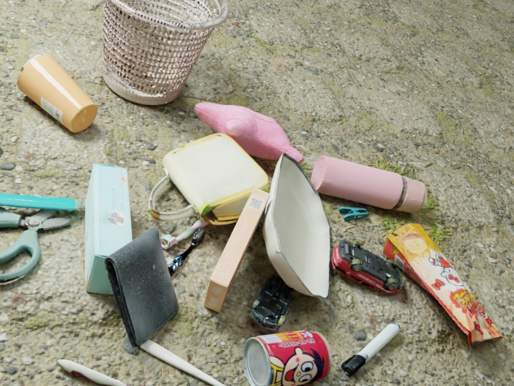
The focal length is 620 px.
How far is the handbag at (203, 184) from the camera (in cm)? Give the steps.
Edge pixels: (155, 185), (268, 184)
Real span ≈ 17.3 cm
Span in pixels = sqrt((268 - 155)^2 + (185 - 184)^2) = 113 px
Depth = focal length * real span / span in pixels = 620 * 17.3 / 113 = 94.9 cm
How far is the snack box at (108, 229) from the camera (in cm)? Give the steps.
Edge pixels: (108, 164), (108, 294)
Real span ≈ 17.5 cm
Span in pixels = 294 - 164 = 130 px
Depth = focal length * real span / span in pixels = 620 * 17.5 / 130 = 83.5 cm
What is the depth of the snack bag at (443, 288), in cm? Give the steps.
Edge pixels: (394, 230), (498, 338)
Real span ≈ 22.9 cm
Span in pixels = sqrt((498 - 394)^2 + (338 - 230)^2) = 150 px
Depth = focal length * real span / span in pixels = 620 * 22.9 / 150 = 94.7 cm
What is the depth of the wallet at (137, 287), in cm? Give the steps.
Edge pixels: (128, 243), (153, 335)
Real span ≈ 11.8 cm
Span in pixels = sqrt((153 - 128)^2 + (335 - 243)^2) = 95 px
Depth = focal length * real span / span in pixels = 620 * 11.8 / 95 = 77.0 cm
